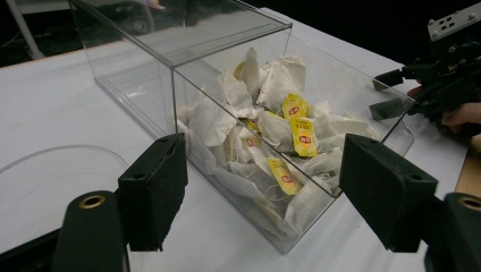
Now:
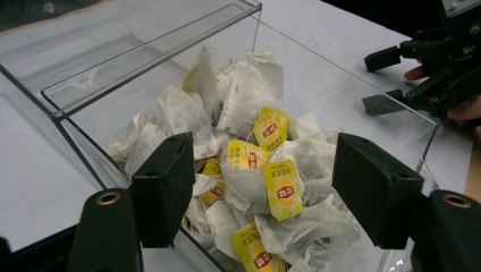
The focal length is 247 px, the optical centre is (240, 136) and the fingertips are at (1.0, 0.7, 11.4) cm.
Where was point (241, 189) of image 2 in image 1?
[274, 131]
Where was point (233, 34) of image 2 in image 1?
[269, 44]
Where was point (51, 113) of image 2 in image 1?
[167, 64]
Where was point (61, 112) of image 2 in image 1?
[174, 64]
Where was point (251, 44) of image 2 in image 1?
[282, 52]
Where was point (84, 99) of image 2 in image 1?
[186, 59]
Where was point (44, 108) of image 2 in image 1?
[164, 61]
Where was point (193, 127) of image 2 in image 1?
[240, 98]
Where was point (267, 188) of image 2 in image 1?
[292, 132]
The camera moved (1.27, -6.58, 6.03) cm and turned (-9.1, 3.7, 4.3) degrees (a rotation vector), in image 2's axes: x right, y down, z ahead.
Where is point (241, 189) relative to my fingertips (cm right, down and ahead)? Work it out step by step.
Match in image 1: (274, 131)
Lens distortion: small
Corrected for the turn = (274, 131) rotated by (9.1, -3.7, -4.3) degrees = (256, 90)
Parallax in y = 90 - 189 = -99 px
Pixels from centre = 90 - 136 = -46 px
Depth = (focal length * move down - pixels from centre * move ahead) / parallax = (247 * (-6.58) - (-46) * 6.03) / (-99) = (-1625.26 - (-277.38)) / (-99) = -1347.88 / (-99) = 13.6 cm
Right of the camera = (x - centre x) * depth / focal length = (241 - 240) * 13.6 / 247 = 0.1 cm
Down from the camera = (y - centre y) * depth / focal length = (189 - 136) * 13.6 / 247 = 2.9 cm
Offset = (right, down, depth) - fingertips = (0.1, 2.9, 13.6) - (1.0, 0.7, 11.4) = (-0.9, 2.2, 2.2) cm
Between the fingers? no
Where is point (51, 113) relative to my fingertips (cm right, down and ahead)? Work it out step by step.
Match in image 1: (167, 64)
Lens distortion: small
Corrected for the turn = (167, 64) rotated by (9.1, -3.7, -4.3) degrees = (137, 24)
Parallax in y = 24 - 113 = -89 px
Pixels from centre = 24 - 136 = -112 px
Depth = (focal length * move down - pixels from centre * move ahead) / parallax = (247 * (-6.58) - (-112) * 6.03) / (-89) = (-1625.26 - (-675.36)) / (-89) = -949.9 / (-89) = 10.7 cm
Right of the camera = (x - centre x) * depth / focal length = (51 - 240) * 10.7 / 247 = -8.2 cm
Down from the camera = (y - centre y) * depth / focal length = (113 - 136) * 10.7 / 247 = -1.0 cm
Offset = (right, down, depth) - fingertips = (-8.2, -1.0, 10.7) - (1.0, 0.7, 11.4) = (-9.2, -1.7, -0.7) cm
Between the fingers? no
